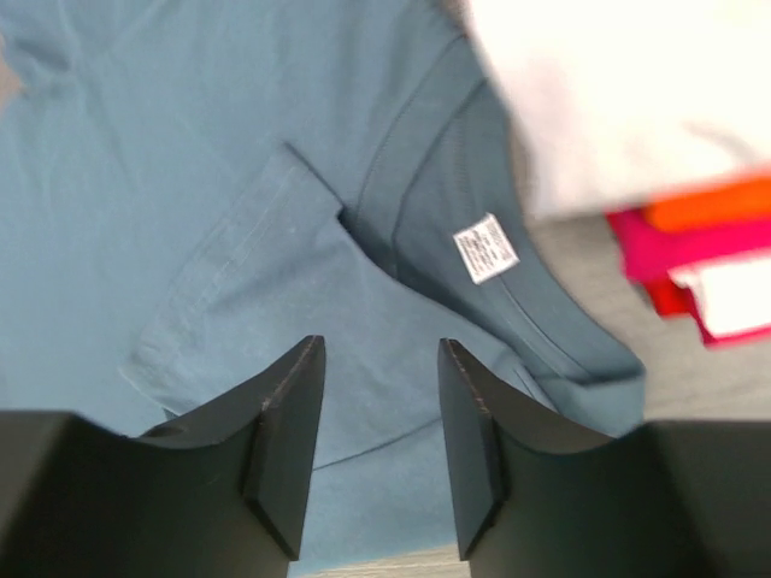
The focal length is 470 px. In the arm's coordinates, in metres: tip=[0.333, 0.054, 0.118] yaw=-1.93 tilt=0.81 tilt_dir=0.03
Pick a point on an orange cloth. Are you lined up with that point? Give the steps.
Orange cloth: at (737, 201)
Spot straight below the gripper: (455, 297)
Offset right in the picture ≈ 0.091 m
Offset up in the picture ≈ 0.044 m
Picture right, in the arm's axes = (cos(yaw), sin(yaw)) = (cos(-1.93), sin(-1.93)) = (-0.352, -0.936)
Picture up, in the arm's axes = (-sin(yaw), cos(yaw)) = (0.936, -0.352)
Move = offset right · picture right + offset up · picture up = 0.091 · (-0.352, -0.936) + 0.044 · (0.936, -0.352) = (0.009, -0.101) m
Target = tip + move = (0.333, 0.054) + (0.009, -0.101) = (0.342, -0.047) m
Distance to move = √(0.009² + (-0.101)²) = 0.101 m
Lined up (within 0.02 m)? 0.101 ≥ 0.02, so no
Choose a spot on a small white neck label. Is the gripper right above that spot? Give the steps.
Small white neck label: at (486, 249)
Spot straight below the gripper: (455, 297)
Offset right in the picture ≈ 0.015 m
Offset up in the picture ≈ 0.025 m
Picture right, in the arm's axes = (cos(yaw), sin(yaw)) = (cos(-1.93), sin(-1.93)) = (-0.352, -0.936)
Picture up, in the arm's axes = (-sin(yaw), cos(yaw)) = (0.936, -0.352)
Move = offset right · picture right + offset up · picture up = 0.015 · (-0.352, -0.936) + 0.025 · (0.936, -0.352) = (0.018, -0.023) m
Target = tip + move = (0.333, 0.054) + (0.018, -0.023) = (0.351, 0.031) m
Distance to move = √(0.018² + (-0.023)²) = 0.029 m
Lined up (within 0.02 m)? 0.029 ≥ 0.02, so no
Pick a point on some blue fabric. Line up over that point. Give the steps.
Blue fabric: at (239, 177)
Spot straight below the gripper: (455, 297)
Offset right in the picture ≈ -0.131 m
Offset up in the picture ≈ 0.064 m
Picture right, in the arm's axes = (cos(yaw), sin(yaw)) = (cos(-1.93), sin(-1.93)) = (-0.352, -0.936)
Picture up, in the arm's axes = (-sin(yaw), cos(yaw)) = (0.936, -0.352)
Move = offset right · picture right + offset up · picture up = -0.131 · (-0.352, -0.936) + 0.064 · (0.936, -0.352) = (0.106, 0.100) m
Target = tip + move = (0.333, 0.054) + (0.106, 0.100) = (0.439, 0.154) m
Distance to move = √(0.106² + 0.100²) = 0.146 m
Lined up before moving (within 0.02 m)? 0.146 ≥ 0.02, so no
